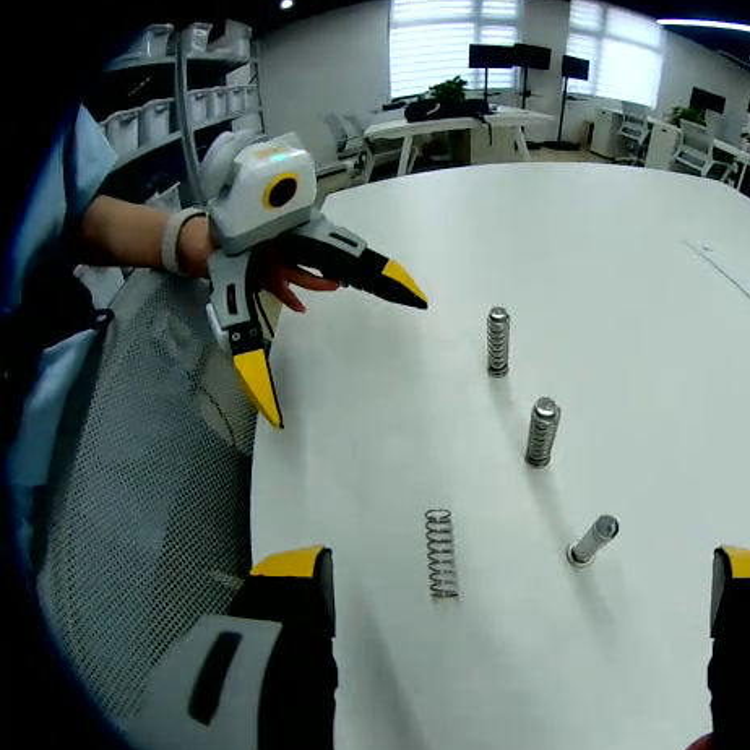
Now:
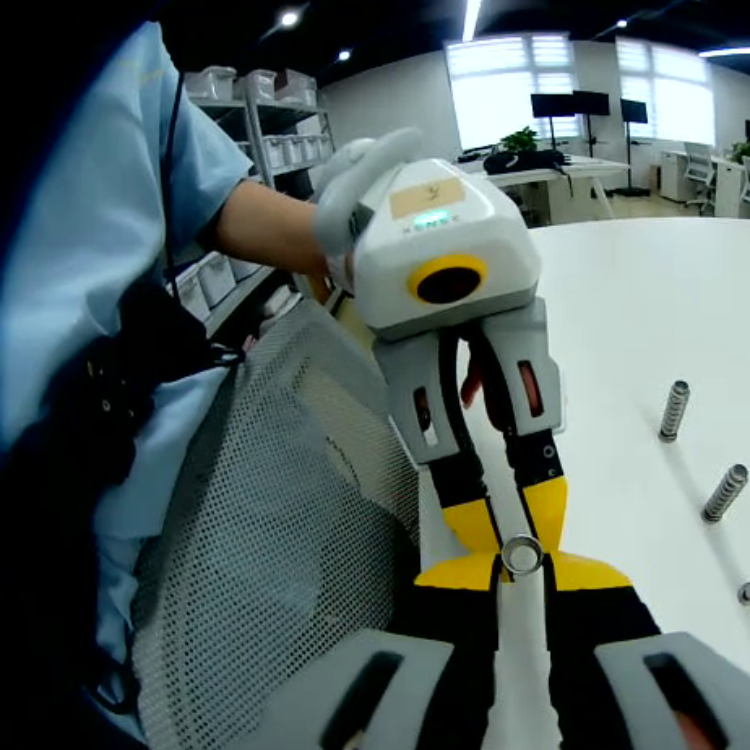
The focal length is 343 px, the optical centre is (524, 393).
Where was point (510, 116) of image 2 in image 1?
[444, 65]
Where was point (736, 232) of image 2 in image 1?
[646, 181]
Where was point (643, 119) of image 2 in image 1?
[583, 76]
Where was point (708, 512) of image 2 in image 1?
[530, 455]
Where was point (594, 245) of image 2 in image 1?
[482, 186]
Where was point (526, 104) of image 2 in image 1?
[464, 54]
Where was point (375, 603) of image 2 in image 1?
[222, 543]
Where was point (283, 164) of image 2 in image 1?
[205, 118]
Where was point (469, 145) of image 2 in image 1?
[398, 93]
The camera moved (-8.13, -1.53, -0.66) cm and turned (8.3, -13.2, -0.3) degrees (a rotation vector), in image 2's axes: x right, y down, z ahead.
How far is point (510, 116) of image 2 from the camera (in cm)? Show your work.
Same point in image 1: (444, 65)
Lens distortion: too large to triangulate
Depth by eye ≈ 323.6 cm
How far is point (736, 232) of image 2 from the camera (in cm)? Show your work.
Same point in image 1: (646, 181)
Lens distortion: too large to triangulate
Depth by eye ≈ 68.0 cm
